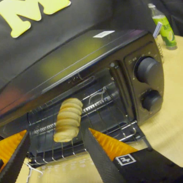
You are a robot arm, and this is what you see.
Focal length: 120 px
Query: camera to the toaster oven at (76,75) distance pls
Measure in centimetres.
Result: 11.3 cm
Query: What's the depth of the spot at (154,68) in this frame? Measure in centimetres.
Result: 12.0 cm
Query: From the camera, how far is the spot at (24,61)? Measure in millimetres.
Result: 452 mm
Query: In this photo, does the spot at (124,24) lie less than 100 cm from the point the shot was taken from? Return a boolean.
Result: true
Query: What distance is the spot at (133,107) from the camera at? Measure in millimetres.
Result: 172 mm
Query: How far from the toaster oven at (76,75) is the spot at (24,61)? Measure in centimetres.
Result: 46.4 cm
